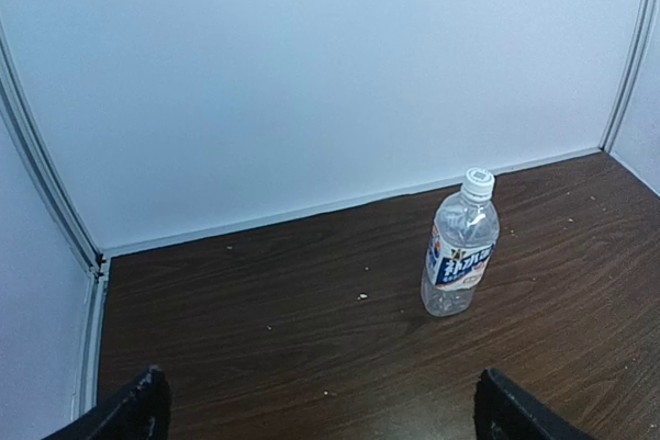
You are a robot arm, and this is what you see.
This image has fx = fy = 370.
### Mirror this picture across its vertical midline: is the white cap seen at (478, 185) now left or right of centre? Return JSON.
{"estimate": "left"}

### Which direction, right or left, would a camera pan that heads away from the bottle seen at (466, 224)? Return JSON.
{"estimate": "left"}

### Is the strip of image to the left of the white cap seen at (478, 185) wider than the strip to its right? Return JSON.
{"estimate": "yes"}

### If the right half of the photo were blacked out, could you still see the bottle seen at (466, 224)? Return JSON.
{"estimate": "no"}

